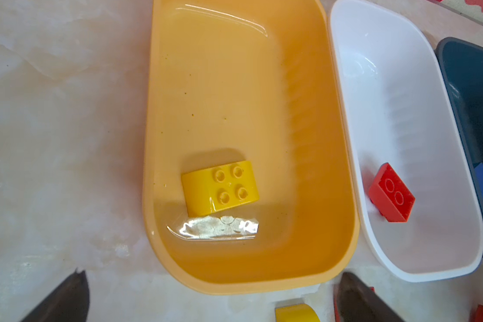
### Find the left/right offset of the yellow bin @ (243, 77) relative to the tips of the gripper.
The TCP must translate sideways to align with the yellow bin @ (243, 77), by 3.4 cm right.

### How far in front of the tool tip does the yellow bin @ (243, 77) sit along the tool axis, ignoring sideways offset?
The approach depth from the fingertips to the yellow bin @ (243, 77) is about 21.8 cm.

